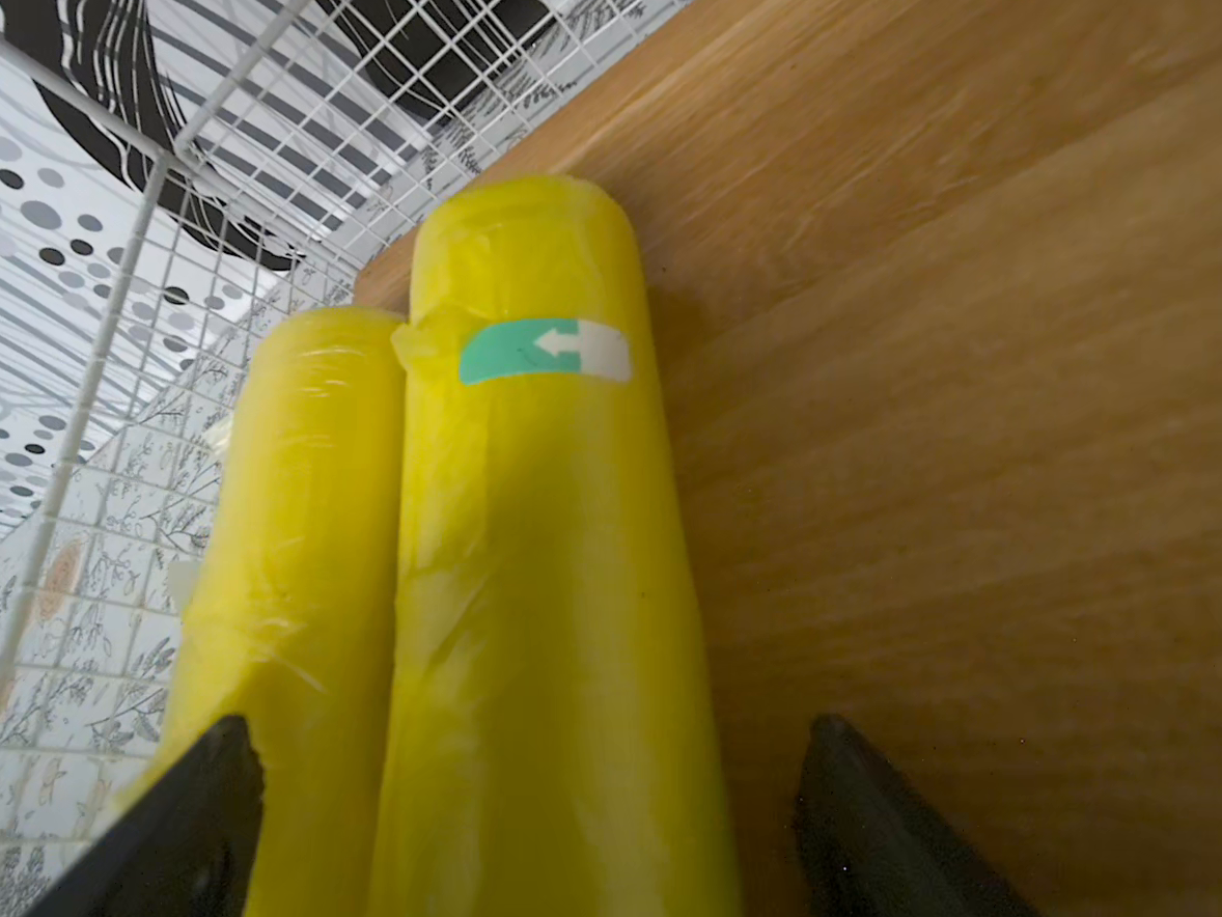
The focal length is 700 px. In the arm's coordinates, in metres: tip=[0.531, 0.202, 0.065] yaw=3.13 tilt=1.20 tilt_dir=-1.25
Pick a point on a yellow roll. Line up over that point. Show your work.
Yellow roll: at (554, 859)
Where the gripper would land: (532, 753)
Offset right in the picture ≈ 0.010 m
Offset up in the picture ≈ -0.012 m
Picture right, in the arm's axes = (cos(yaw), sin(yaw)) = (cos(3.13), sin(3.13)) = (-1.000, 0.012)
Picture up, in the arm's axes = (-sin(yaw), cos(yaw)) = (-0.012, -1.000)
Move = offset right × picture right + offset up × picture up = 0.010 × (-1.000, 0.012) + (-0.012) × (-0.012, -1.000) = (-0.010, 0.012) m
Target = tip + move = (0.531, 0.202) + (-0.010, 0.012) = (0.521, 0.214) m
Distance to move = √((-0.010)² + 0.012²) = 0.016 m
Lined up before moving (within 0.02 m)? 0.016 < 0.02, so yes
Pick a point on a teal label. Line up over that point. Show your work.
Teal label: at (548, 344)
Where the gripper would land: (532, 753)
Offset right in the picture ≈ 0.011 m
Offset up in the picture ≈ 0.054 m
Picture right, in the arm's axes = (cos(yaw), sin(yaw)) = (cos(3.13), sin(3.13)) = (-1.000, 0.012)
Picture up, in the arm's axes = (-sin(yaw), cos(yaw)) = (-0.012, -1.000)
Move = offset right × picture right + offset up × picture up = 0.011 × (-1.000, 0.012) + 0.054 × (-0.012, -1.000) = (-0.012, -0.054) m
Target = tip + move = (0.531, 0.202) + (-0.012, -0.054) = (0.519, 0.148) m
Distance to move = √((-0.012)² + (-0.054)²) = 0.055 m
Lined up before moving (within 0.02 m)? 0.055 ≥ 0.02, so no
